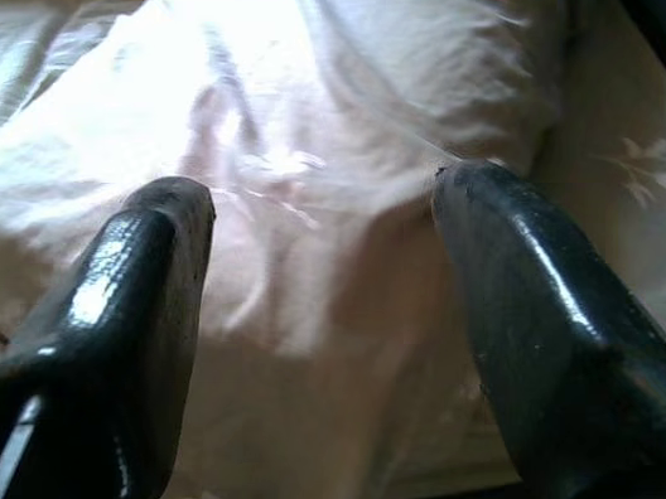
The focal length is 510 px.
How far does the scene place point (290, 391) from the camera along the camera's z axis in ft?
0.689

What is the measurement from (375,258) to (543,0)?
223 mm

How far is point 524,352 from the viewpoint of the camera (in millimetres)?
67

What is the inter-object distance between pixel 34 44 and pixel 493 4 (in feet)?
1.724

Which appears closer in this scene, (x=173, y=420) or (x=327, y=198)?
(x=173, y=420)

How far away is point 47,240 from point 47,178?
0.046 meters

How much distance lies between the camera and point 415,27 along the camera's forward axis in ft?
1.017

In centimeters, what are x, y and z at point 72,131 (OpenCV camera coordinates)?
(-16.4, -7.4, 31.2)

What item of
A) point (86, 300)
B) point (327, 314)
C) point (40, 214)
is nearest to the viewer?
point (86, 300)

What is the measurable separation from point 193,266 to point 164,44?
0.327 m

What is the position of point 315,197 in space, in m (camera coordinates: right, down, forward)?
(-0.008, -0.024, 0.234)

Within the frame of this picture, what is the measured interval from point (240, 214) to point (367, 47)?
0.465 ft

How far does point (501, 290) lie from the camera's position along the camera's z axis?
0.236 ft

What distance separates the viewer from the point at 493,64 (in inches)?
11.25

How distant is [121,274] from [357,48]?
0.917 ft

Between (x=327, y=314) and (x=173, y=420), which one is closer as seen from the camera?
(x=173, y=420)

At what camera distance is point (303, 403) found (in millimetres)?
210

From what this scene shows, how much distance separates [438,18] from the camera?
31.1 centimetres

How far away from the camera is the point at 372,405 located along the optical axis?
0.204 metres

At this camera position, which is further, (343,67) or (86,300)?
(343,67)

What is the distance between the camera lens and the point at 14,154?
30.9 centimetres

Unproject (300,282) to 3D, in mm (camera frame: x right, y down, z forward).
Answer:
(-14, 14, 214)

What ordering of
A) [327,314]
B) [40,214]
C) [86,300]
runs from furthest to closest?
[40,214], [327,314], [86,300]
